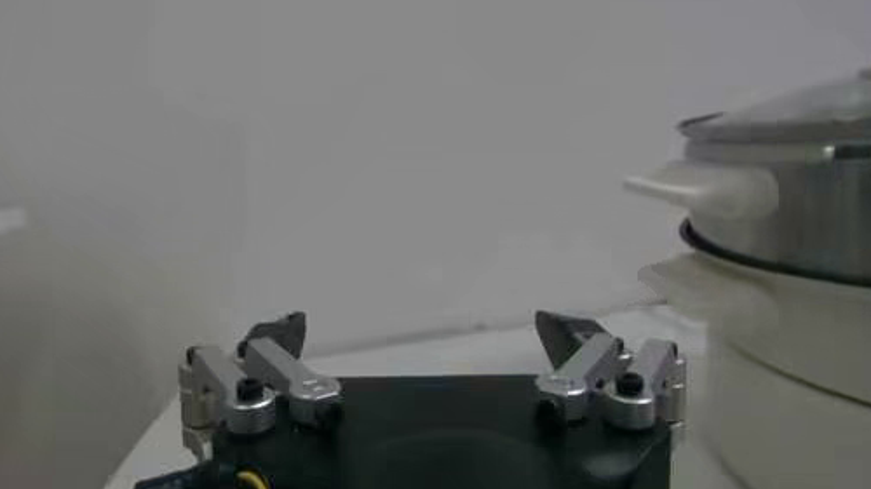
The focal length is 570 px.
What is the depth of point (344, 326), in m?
0.651
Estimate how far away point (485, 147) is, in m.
0.638
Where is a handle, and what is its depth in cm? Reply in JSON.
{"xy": [729, 192], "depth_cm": 28.7}
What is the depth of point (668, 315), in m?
0.621
